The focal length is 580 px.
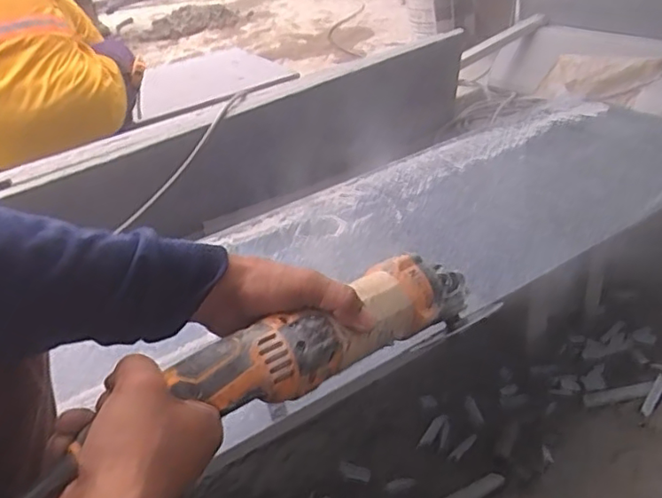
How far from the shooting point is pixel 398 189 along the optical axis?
89.1 cm

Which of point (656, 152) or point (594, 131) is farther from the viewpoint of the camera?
point (594, 131)

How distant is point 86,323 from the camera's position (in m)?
0.424

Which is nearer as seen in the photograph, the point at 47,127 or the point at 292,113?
the point at 292,113

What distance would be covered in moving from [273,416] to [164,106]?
193.3 cm

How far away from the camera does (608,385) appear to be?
753mm

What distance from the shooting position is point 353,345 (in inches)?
18.67

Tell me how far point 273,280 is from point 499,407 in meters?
0.436

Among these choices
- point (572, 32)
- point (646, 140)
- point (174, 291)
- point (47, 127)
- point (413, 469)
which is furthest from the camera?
point (572, 32)

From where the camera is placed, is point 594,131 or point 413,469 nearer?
point 413,469

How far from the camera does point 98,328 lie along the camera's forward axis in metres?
0.431

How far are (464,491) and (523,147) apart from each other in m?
0.555

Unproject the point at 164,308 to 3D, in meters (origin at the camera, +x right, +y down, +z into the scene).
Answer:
(-0.125, 0.044, 0.452)

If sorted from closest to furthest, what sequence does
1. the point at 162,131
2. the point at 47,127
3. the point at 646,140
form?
the point at 646,140, the point at 162,131, the point at 47,127

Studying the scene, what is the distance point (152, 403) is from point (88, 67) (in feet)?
4.058

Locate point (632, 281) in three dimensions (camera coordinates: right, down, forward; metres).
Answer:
(0.481, 0.052, 0.900)

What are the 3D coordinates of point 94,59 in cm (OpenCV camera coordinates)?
(-57.5, -46.2, 146.9)

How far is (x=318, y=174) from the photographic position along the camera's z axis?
1.128 m

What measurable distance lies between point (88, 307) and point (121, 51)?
148.7cm

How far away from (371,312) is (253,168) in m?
0.717

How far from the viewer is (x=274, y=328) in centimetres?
45.1

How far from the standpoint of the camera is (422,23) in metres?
2.235

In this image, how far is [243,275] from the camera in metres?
0.463
